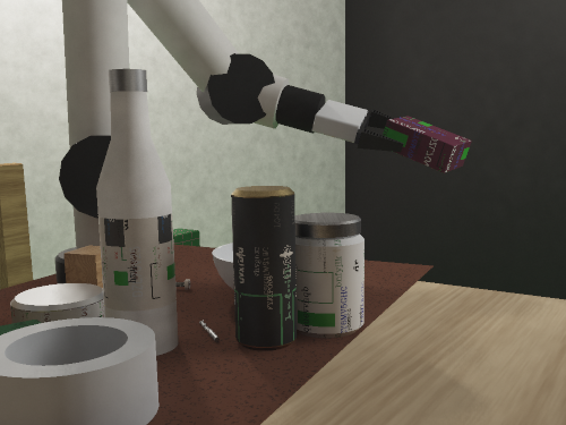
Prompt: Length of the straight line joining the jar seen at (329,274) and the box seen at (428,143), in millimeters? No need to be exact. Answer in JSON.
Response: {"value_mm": 363}

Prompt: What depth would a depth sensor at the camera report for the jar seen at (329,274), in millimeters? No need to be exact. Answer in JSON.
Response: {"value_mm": 535}

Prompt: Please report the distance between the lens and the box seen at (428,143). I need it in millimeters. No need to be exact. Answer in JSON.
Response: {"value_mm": 831}

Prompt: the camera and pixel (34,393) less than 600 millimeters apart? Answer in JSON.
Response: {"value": true}

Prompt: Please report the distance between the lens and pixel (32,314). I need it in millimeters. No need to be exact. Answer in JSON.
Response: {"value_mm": 540}

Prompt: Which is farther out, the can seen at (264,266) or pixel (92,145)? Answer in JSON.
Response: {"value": "pixel (92,145)"}

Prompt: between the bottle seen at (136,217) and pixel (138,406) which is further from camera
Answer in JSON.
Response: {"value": "bottle seen at (136,217)"}

